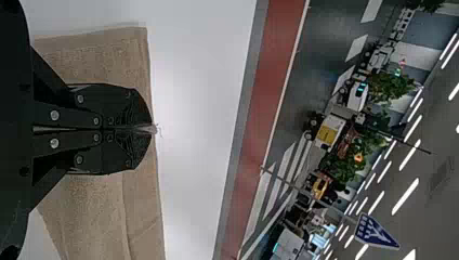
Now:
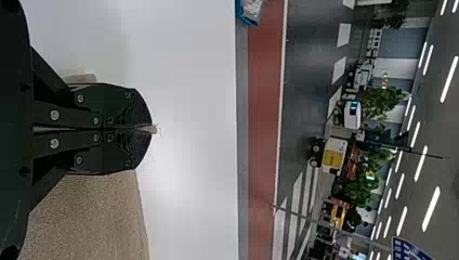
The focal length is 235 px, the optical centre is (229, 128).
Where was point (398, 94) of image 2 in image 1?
[409, 84]
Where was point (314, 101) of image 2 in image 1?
[323, 75]
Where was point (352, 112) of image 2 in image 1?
[358, 93]
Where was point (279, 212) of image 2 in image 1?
[266, 175]
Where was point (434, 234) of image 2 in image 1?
[402, 219]
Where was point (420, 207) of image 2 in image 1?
[396, 193]
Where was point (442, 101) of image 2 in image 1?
[449, 99]
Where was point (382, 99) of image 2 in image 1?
[392, 86]
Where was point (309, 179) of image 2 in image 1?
[300, 150]
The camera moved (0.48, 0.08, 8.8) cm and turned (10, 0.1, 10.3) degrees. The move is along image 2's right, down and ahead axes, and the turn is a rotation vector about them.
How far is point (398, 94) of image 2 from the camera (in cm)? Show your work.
Match in image 1: (409, 84)
Lens distortion: small
With the camera's turn undone = (409, 84) rotated by (-10, -0.1, -10.3) degrees = (396, 95)
Disparity in x = 396 - 398 = -2 px, too small to triangulate
Depth by eye ≈ 825.3 cm
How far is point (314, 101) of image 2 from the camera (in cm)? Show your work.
Match in image 1: (323, 75)
Lens distortion: small
With the camera's turn undone = (323, 75) rotated by (-10, -0.1, -10.3) degrees = (313, 101)
Disparity in x = 313 - 314 = -1 px, too small to triangulate
Depth by eye ≈ 476.1 cm
